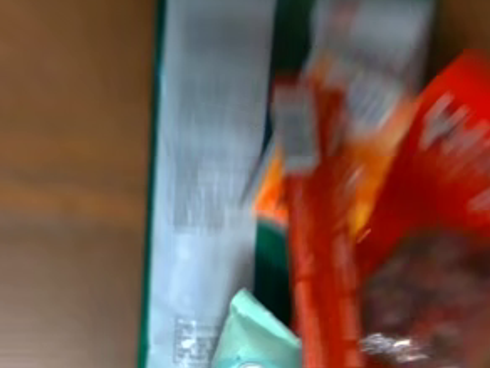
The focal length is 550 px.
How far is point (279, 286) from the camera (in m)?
0.260
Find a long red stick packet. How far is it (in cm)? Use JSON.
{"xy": [307, 106], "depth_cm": 22.9}
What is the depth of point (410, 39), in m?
0.264
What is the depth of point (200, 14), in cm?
25.5
